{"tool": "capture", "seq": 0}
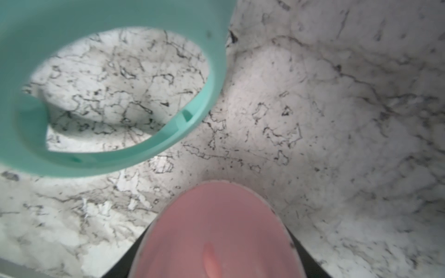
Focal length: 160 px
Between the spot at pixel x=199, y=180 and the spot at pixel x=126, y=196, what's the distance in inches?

1.9 in

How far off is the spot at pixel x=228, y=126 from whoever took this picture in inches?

3.5 in

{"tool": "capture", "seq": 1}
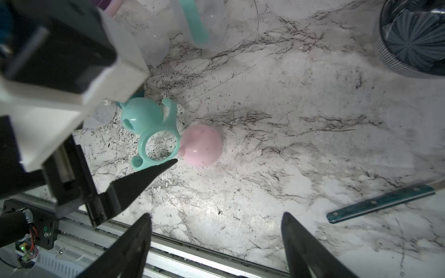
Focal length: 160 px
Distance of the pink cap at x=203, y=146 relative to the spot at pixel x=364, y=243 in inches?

9.8 in

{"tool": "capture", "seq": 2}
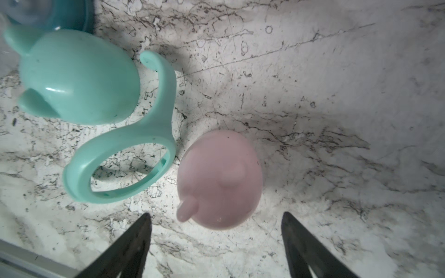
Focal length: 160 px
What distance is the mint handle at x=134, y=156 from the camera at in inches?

6.0 in

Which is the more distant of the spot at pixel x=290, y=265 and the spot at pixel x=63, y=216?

the spot at pixel x=63, y=216

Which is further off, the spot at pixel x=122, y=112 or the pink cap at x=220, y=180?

the spot at pixel x=122, y=112

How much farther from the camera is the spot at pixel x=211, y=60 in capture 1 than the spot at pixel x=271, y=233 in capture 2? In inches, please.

5.5 in

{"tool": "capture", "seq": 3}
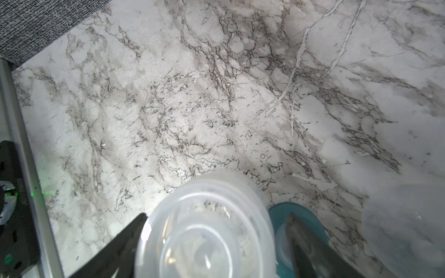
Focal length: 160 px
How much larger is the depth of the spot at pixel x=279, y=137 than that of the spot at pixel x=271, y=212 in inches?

1.4 in

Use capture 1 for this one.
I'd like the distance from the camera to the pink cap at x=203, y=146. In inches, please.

8.9 in

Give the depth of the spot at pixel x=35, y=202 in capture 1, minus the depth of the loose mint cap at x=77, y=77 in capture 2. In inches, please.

11.0 in

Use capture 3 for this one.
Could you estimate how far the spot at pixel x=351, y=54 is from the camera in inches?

8.8 in

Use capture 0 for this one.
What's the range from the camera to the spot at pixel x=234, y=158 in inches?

3.6 in

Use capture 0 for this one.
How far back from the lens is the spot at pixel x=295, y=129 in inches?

3.5 in

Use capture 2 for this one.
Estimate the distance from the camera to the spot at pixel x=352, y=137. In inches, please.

5.0 in

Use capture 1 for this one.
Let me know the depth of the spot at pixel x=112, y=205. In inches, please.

4.6 in

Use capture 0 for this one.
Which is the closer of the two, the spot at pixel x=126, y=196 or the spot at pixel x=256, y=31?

the spot at pixel x=256, y=31

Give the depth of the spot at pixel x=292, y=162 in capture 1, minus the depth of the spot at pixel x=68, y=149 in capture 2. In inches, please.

3.1 in

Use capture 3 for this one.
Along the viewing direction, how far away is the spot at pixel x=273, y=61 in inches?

9.4 in

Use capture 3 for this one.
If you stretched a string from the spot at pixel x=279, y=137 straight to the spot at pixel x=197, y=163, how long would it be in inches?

4.4 in

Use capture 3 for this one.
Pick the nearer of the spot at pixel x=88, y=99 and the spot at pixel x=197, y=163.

the spot at pixel x=197, y=163

